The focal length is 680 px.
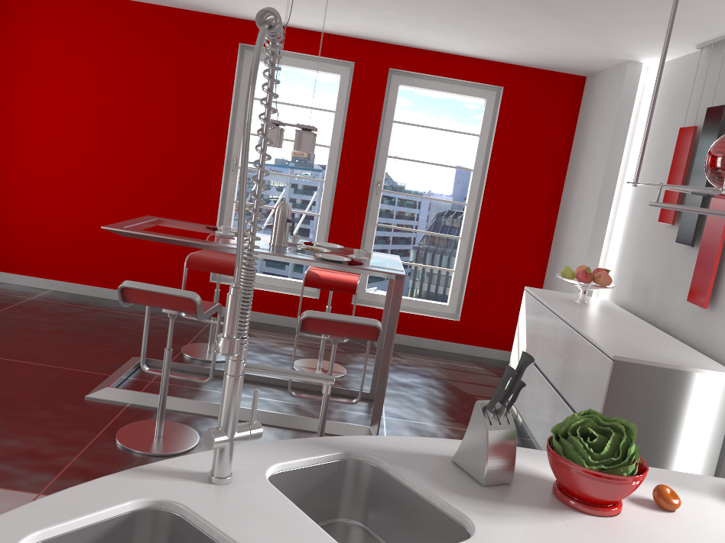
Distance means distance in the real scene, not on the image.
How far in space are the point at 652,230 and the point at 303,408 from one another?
259 cm

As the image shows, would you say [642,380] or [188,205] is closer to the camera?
[642,380]

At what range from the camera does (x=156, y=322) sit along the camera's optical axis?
223 inches

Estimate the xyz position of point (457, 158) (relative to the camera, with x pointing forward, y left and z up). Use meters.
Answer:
(6.08, -0.85, 1.01)

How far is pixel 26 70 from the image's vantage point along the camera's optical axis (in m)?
5.87

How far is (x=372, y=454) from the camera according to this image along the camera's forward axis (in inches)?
65.1

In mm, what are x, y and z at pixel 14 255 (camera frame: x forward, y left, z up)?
(6125, 3128, 144)

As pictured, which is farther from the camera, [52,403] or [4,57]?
[4,57]

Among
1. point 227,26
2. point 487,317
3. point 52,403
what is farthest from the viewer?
point 487,317

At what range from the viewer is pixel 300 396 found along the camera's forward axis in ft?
11.9

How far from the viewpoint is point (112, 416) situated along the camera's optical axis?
371cm

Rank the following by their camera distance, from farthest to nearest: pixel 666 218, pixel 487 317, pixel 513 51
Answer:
pixel 487 317, pixel 513 51, pixel 666 218

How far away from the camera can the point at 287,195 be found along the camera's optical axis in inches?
242

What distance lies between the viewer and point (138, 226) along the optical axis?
13.0 feet

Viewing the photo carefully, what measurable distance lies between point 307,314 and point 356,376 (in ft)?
6.59

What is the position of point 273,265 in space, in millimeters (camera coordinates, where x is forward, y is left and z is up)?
(6247, 820, 56)

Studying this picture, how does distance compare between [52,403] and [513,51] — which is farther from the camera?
[513,51]

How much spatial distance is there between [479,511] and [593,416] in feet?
1.24

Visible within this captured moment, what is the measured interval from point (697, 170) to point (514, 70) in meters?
2.32

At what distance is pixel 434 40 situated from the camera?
538 cm

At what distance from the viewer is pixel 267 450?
62.1 inches

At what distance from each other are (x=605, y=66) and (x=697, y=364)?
2.91 meters

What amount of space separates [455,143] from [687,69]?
2.10 metres
